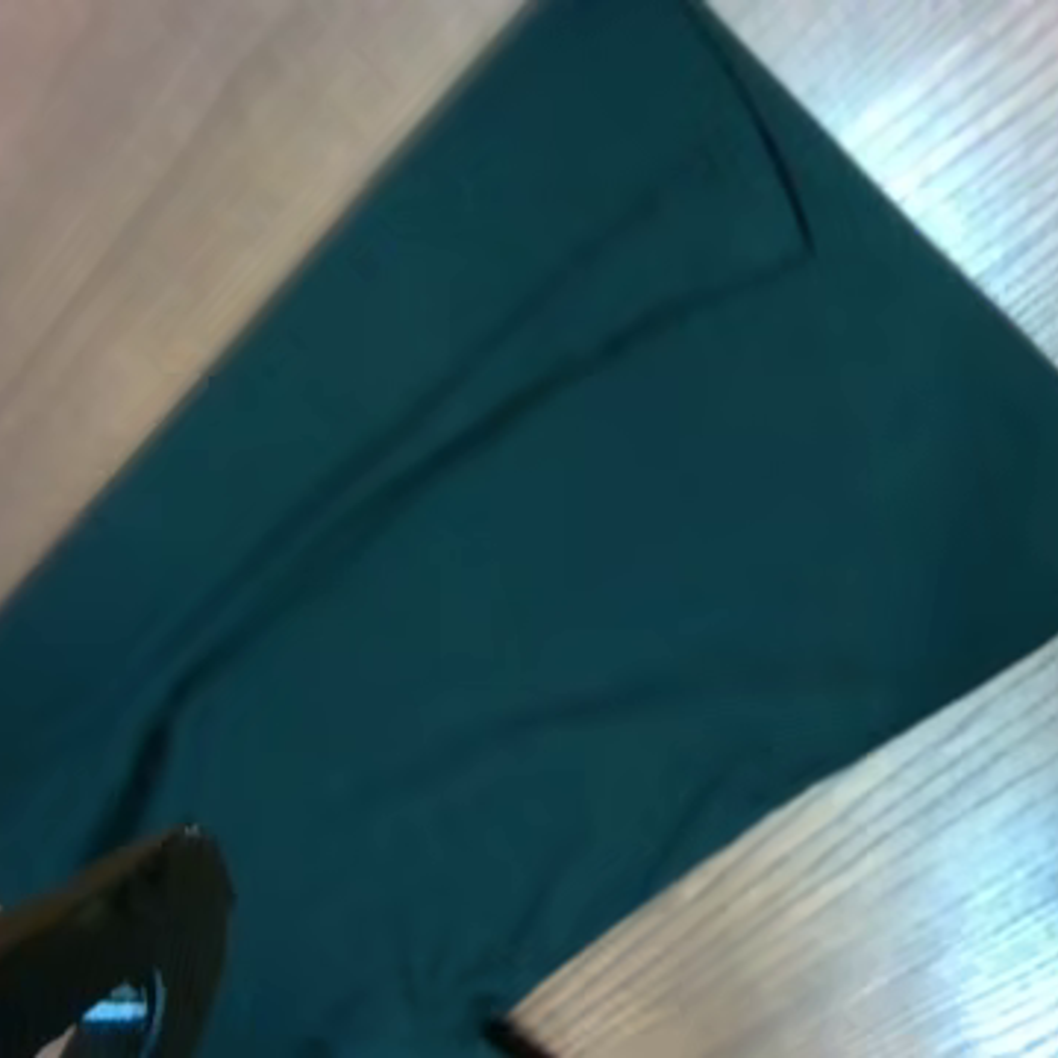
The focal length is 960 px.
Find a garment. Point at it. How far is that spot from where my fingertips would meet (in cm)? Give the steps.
Where the fingertips would meet: pixel (668, 875), depth ≈ 9.5 cm
Garment: pixel (624, 495), depth ≈ 40.5 cm
Forward = object depth - fingertip depth = 40.5 - 9.5 = 31.0 cm
Right of the fingertips ≈ -1.9 cm
Down from the fingertips ≈ -4.7 cm
Straight-line distance = √(forward² + right² + down²) = √(31.0² + (-1.9)² + (-4.7)²) = 31.4 cm
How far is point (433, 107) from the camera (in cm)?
41.0
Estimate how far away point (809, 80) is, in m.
0.36
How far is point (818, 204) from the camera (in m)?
0.36
